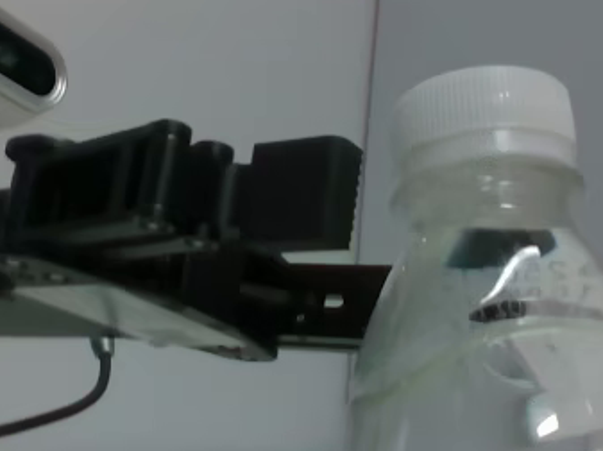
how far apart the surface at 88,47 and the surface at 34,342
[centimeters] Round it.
20
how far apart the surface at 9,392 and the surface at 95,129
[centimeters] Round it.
19
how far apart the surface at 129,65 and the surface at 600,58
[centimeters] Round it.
30
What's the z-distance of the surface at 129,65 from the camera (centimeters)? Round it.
73
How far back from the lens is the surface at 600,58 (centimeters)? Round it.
63
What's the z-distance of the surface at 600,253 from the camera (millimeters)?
628
